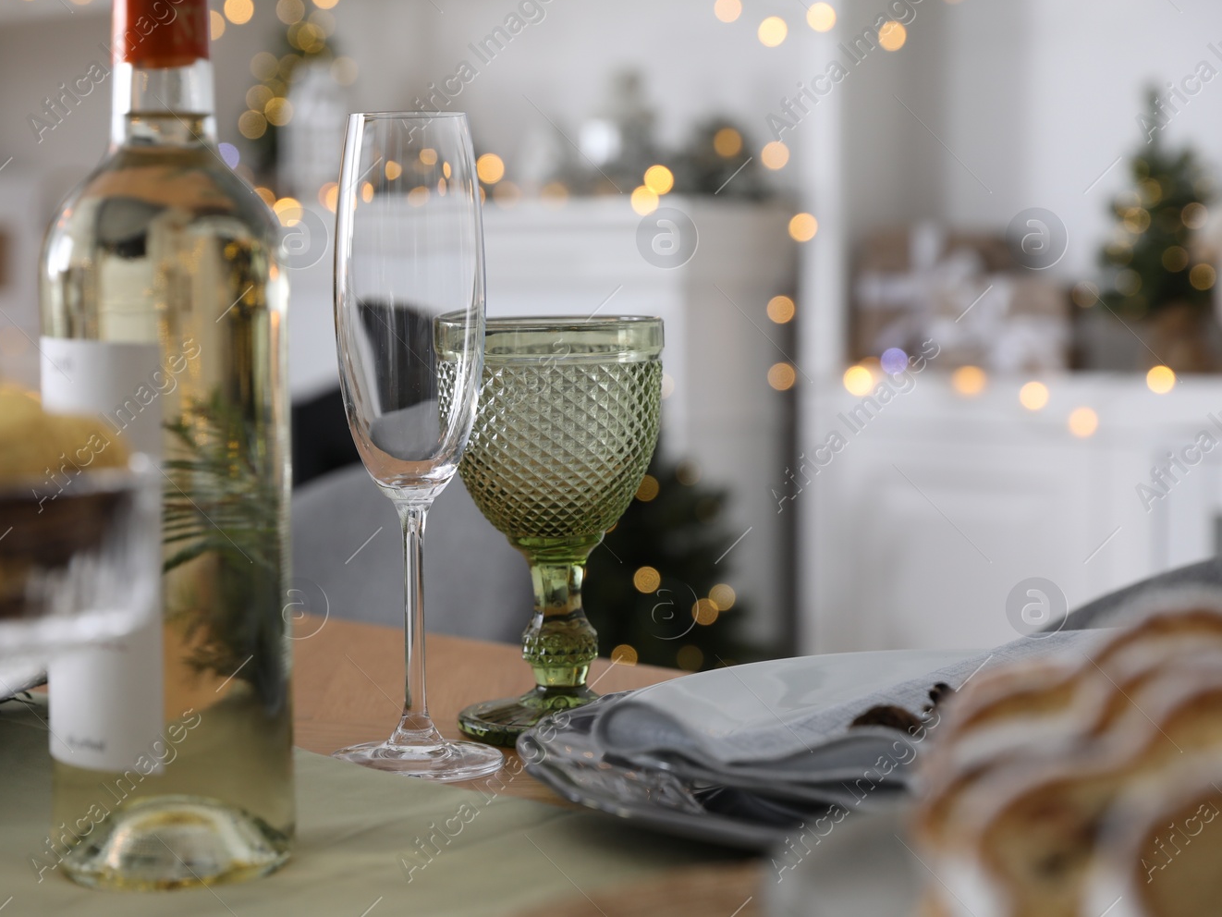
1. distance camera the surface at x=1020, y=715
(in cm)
53.4
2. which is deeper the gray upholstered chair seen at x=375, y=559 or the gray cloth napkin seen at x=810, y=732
gray upholstered chair
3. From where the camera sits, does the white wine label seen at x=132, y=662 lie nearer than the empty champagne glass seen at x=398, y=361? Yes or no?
Yes
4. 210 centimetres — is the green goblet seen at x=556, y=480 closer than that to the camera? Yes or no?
Yes
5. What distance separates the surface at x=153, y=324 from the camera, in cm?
67.1
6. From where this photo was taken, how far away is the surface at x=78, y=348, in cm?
66.3
